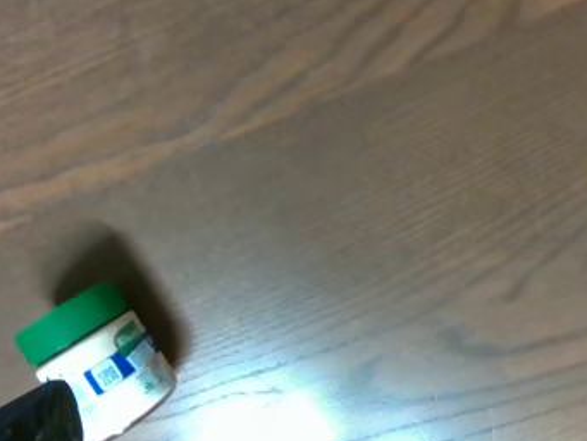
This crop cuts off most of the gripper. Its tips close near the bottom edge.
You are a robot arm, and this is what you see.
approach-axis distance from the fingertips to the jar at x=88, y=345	191 mm
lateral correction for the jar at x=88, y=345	left
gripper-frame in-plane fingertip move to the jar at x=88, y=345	left: 153 mm, then down: 129 mm
